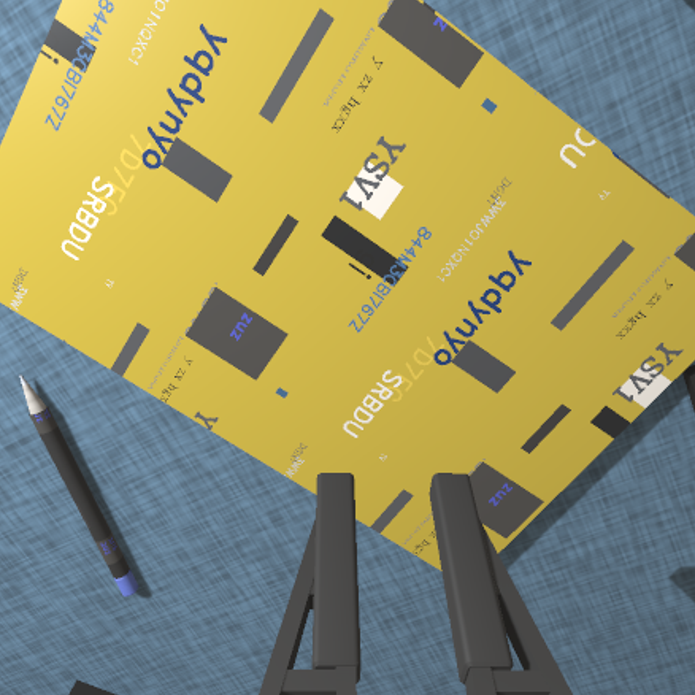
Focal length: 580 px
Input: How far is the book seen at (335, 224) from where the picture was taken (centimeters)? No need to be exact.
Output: approximately 20 centimeters
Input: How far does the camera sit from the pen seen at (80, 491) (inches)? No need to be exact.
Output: approximately 10 inches
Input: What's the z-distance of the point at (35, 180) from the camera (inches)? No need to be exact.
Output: approximately 8 inches
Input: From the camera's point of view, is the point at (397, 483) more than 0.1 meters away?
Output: yes
